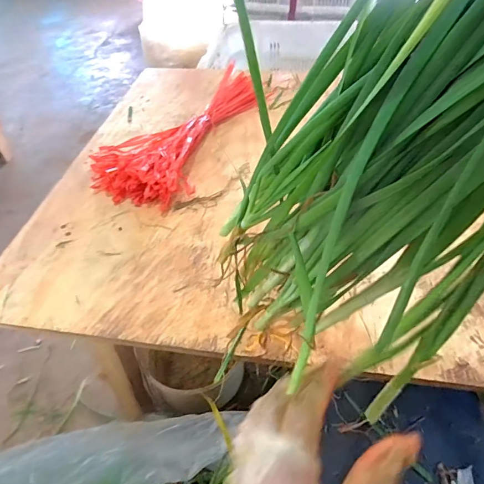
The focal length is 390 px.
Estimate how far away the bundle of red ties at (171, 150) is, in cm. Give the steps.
Opposite edges: (91, 188), (253, 85)
Real size ≈ 29.9 cm
Apparent size = √((253 - 91)² + (188 - 85)²) = 192 px
Distance = focal length × real size / apparent size = 390 × 29.9 / 192 = 60.7 cm
